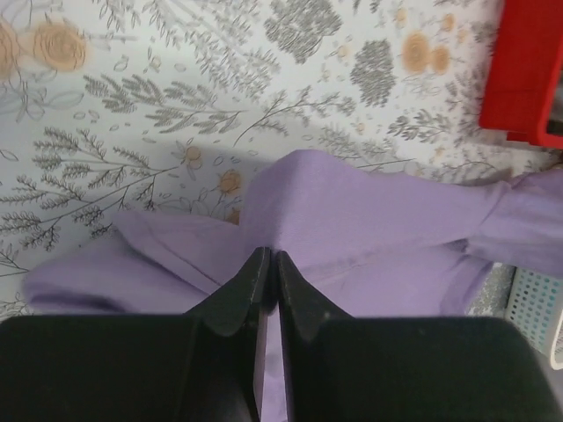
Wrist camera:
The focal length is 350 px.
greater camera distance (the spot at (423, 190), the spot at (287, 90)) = the spot at (423, 190)
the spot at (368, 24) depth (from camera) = 31.4 cm
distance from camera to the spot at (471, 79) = 40.7 cm
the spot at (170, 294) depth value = 25.9 cm
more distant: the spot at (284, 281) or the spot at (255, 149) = the spot at (255, 149)
